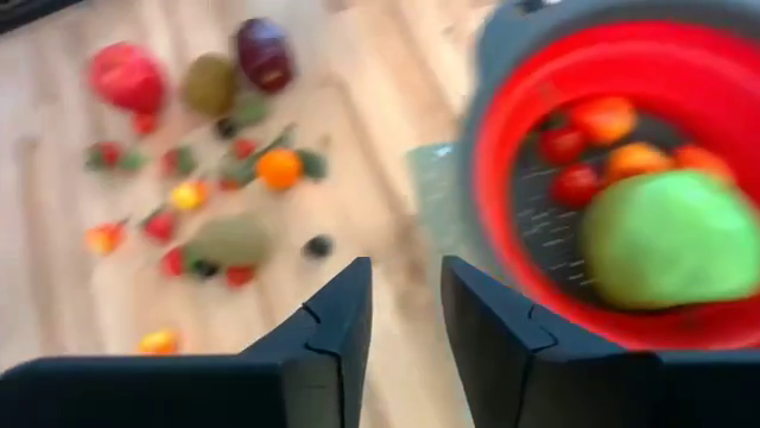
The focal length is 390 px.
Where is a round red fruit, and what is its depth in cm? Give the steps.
Location: (576, 186)
Edges: (559, 202), (592, 169)
Size in pixels = √((592 - 559)² + (202 - 169)²) = 47 px
Actual size ≈ 2.9 cm
Distance = focal length · actual size / size in pixels = 390 · 2.9 / 47 = 24.1 cm
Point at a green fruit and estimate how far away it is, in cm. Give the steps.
Location: (671, 230)
Edges: (663, 173), (678, 305)
Size in pixels = √((678 - 663)² + (305 - 173)²) = 133 px
Actual size ≈ 6.2 cm
Distance = focal length · actual size / size in pixels = 390 · 6.2 / 133 = 18.2 cm
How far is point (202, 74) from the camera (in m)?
0.428
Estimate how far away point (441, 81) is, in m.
0.445
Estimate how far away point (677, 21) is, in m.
0.209
